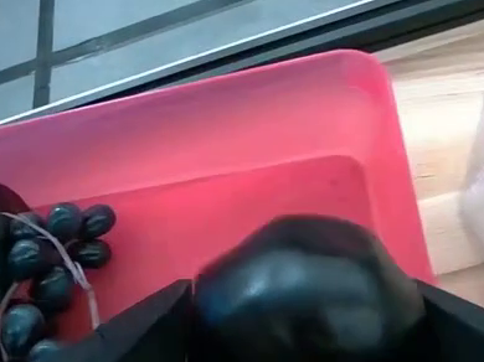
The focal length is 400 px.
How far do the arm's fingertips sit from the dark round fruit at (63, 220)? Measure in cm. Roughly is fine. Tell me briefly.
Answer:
My estimate: 14 cm.
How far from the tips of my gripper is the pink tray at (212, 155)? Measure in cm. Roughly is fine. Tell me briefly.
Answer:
About 14 cm straight-line.
